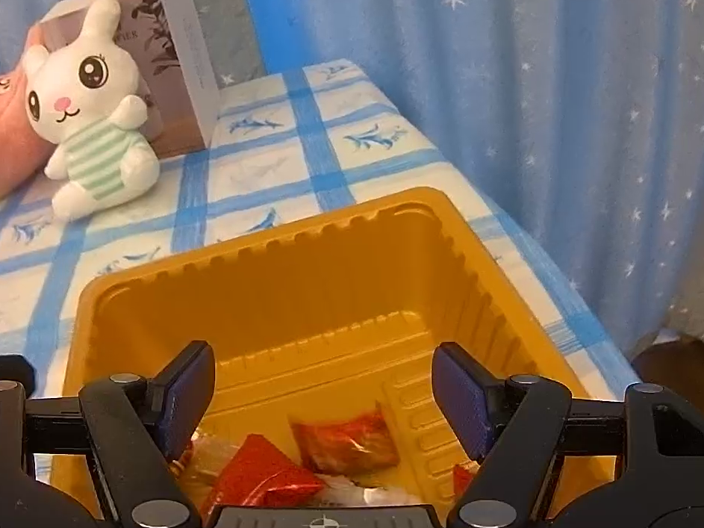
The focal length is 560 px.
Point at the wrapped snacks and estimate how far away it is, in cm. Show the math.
Pixel: (346, 441)
Edge pixels: (300, 452), (391, 437)
Apparent size = √((391 − 300)² + (452 − 437)²) = 92 px
True size ≈ 4.4 cm
Depth = focal length × true size ÷ apparent size = 560 × 4.4 ÷ 92 = 26.8 cm
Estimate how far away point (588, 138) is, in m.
0.757
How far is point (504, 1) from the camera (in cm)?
64.8
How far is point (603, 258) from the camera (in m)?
0.898
